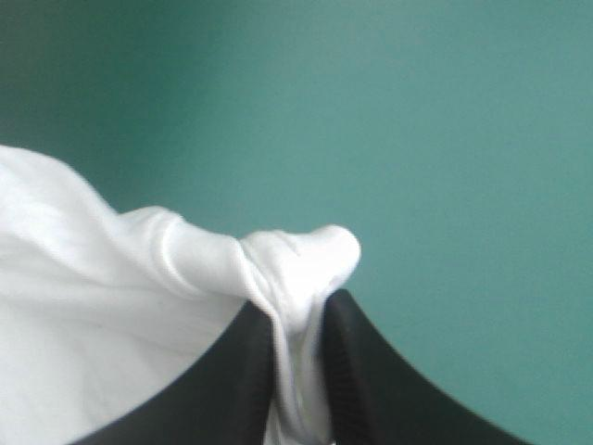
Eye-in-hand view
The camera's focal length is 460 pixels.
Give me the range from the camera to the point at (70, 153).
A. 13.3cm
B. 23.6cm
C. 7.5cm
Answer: B
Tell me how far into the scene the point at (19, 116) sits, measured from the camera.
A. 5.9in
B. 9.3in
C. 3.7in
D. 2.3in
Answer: B
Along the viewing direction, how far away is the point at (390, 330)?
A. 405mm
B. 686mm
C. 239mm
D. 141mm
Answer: C
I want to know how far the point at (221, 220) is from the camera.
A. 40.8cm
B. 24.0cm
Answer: B
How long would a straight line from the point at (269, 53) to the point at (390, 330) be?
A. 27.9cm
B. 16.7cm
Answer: B
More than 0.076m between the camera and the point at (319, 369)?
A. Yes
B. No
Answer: A
